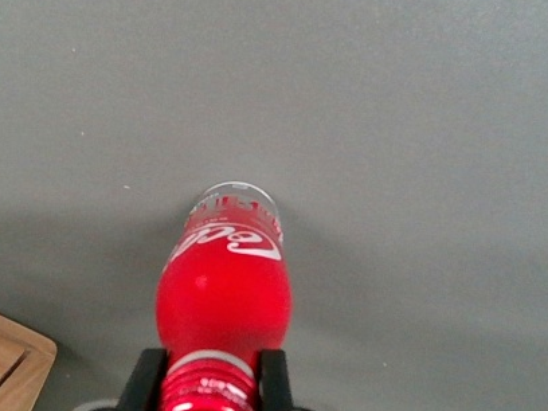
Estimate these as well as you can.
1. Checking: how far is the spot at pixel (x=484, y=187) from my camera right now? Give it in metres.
Estimated at 0.308 m.
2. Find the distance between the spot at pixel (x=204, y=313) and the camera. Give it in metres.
Depth: 0.157 m.
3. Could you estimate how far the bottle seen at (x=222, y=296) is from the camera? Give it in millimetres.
The camera is 162 mm from the bottle seen at (x=222, y=296).
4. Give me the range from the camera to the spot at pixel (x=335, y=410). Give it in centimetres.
34.6 cm or so.
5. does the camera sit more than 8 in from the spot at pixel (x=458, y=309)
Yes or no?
Yes
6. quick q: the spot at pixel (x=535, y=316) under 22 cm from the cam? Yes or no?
No
